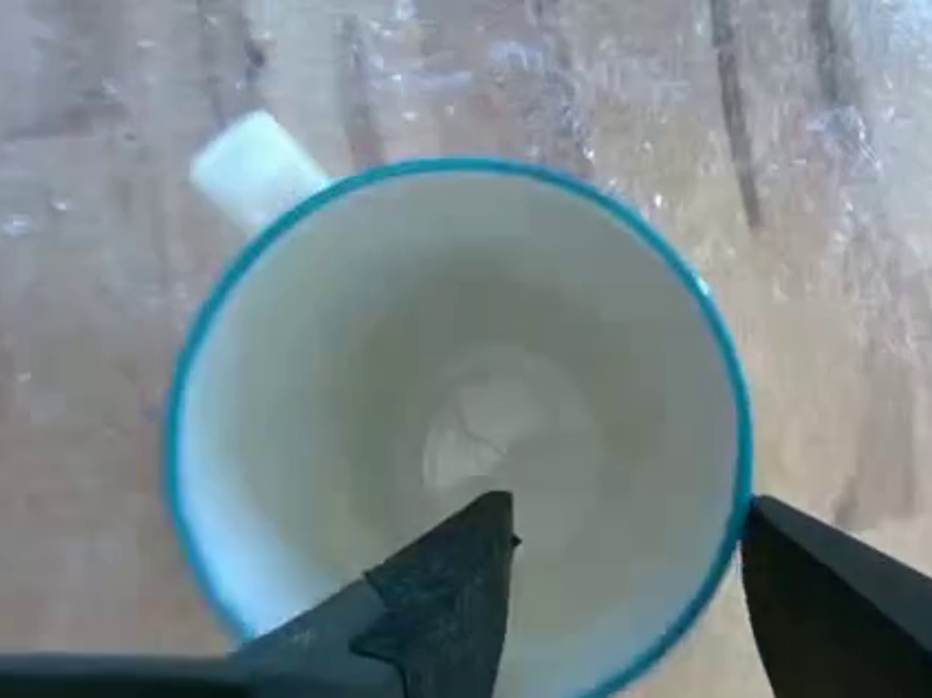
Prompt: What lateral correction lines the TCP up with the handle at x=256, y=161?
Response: Left: 10.4 centimeters

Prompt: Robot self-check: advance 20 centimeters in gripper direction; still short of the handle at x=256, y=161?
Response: No

